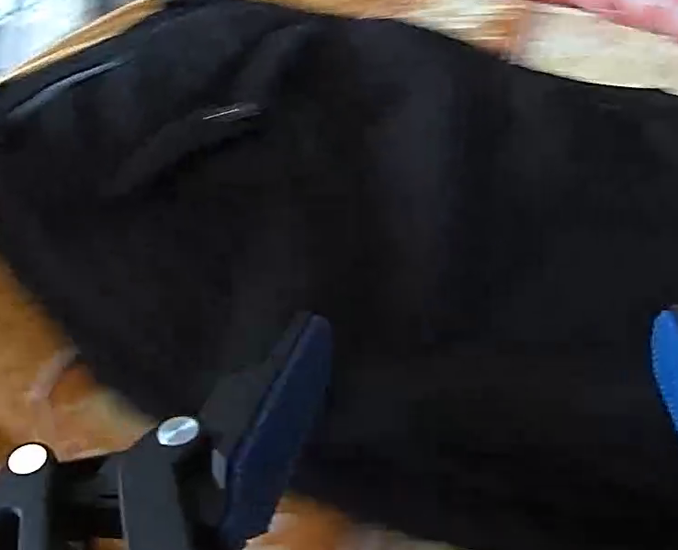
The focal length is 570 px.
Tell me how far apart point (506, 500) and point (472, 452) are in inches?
0.62

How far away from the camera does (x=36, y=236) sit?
0.524ft

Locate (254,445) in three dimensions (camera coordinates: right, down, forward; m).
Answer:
(-0.013, 0.025, 0.080)

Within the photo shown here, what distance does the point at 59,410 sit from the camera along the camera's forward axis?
0.15 metres

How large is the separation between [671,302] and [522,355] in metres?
0.07

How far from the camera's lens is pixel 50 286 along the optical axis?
15.6cm

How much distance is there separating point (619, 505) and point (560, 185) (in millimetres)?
138

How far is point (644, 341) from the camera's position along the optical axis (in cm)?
16.9

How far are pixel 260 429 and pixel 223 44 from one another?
20.8 centimetres

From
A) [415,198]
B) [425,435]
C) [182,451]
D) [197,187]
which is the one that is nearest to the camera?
[182,451]

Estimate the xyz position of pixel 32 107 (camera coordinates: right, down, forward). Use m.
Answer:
(-0.125, -0.057, 0.192)

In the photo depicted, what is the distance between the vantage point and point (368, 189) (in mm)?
202

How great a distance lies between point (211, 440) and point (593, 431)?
0.11 m

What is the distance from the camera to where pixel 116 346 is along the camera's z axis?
0.15m

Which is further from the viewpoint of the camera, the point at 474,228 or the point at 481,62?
the point at 481,62

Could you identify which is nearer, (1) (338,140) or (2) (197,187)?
(2) (197,187)

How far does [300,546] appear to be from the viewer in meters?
0.13

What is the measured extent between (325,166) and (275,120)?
0.03 metres

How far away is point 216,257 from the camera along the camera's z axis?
167mm

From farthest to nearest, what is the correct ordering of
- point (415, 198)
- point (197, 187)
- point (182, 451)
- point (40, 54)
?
point (40, 54) > point (415, 198) > point (197, 187) > point (182, 451)

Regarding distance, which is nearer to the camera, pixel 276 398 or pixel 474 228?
pixel 276 398

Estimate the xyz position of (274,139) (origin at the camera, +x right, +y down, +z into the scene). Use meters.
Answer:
(-0.025, -0.050, 0.207)

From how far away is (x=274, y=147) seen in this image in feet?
0.67
